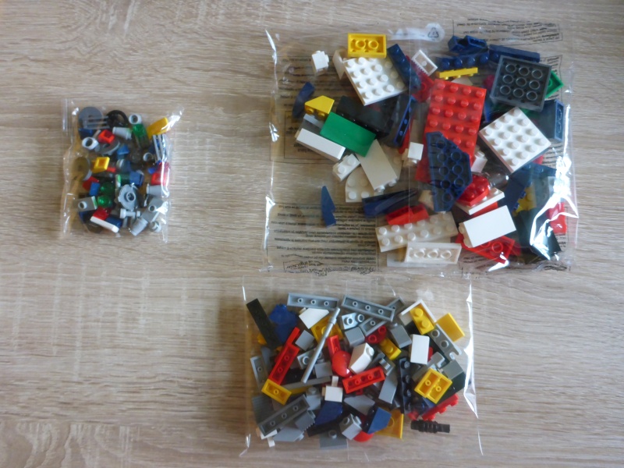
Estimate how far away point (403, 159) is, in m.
0.30
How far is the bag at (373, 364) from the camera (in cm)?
29.9
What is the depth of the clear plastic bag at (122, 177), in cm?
32.1
